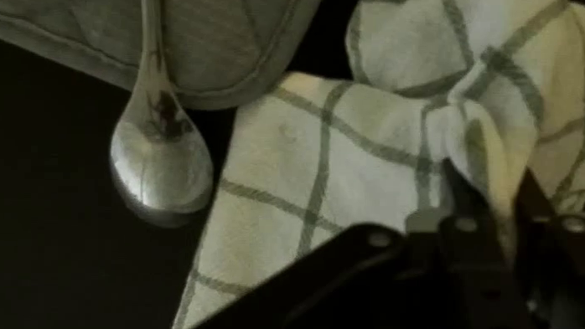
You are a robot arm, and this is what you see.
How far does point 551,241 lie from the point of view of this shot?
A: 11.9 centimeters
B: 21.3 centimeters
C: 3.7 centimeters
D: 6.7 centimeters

A

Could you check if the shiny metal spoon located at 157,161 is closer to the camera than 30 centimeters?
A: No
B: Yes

B

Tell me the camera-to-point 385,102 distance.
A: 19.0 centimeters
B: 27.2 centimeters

A

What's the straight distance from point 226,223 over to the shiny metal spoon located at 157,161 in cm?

3.4 centimeters

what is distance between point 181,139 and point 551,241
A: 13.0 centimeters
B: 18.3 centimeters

A

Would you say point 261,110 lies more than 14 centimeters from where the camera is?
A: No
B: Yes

B

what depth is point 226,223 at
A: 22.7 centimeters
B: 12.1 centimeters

A

